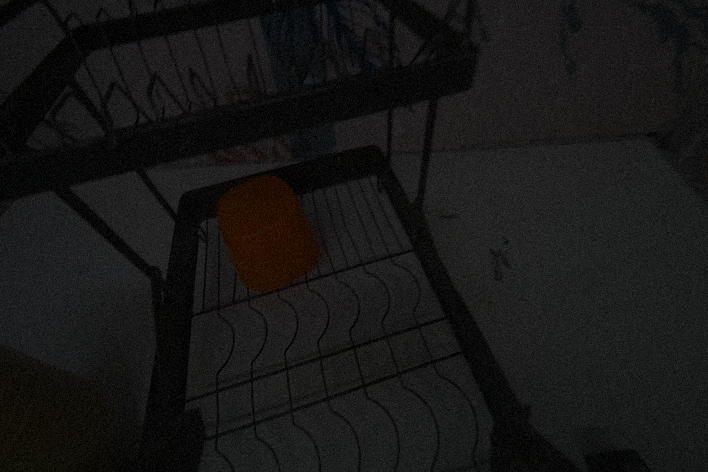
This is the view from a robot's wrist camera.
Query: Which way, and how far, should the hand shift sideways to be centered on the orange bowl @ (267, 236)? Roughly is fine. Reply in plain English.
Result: I'd say 3 in left.
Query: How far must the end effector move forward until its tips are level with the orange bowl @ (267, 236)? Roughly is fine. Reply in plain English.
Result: Around 8 in forward.
